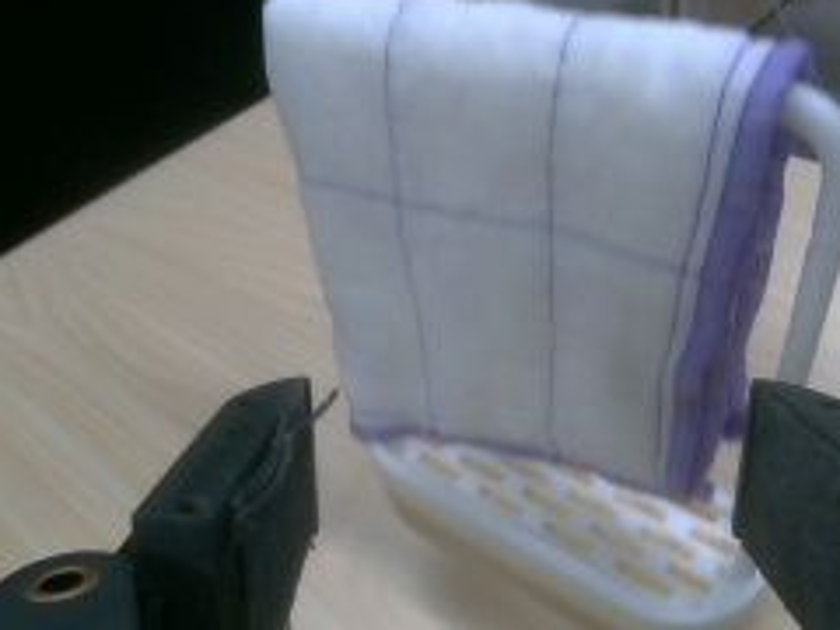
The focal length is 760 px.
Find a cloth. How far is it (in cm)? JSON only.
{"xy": [537, 145], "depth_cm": 17.1}
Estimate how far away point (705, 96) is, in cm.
14.6
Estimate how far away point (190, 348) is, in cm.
41.4
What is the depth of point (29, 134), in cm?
105.0
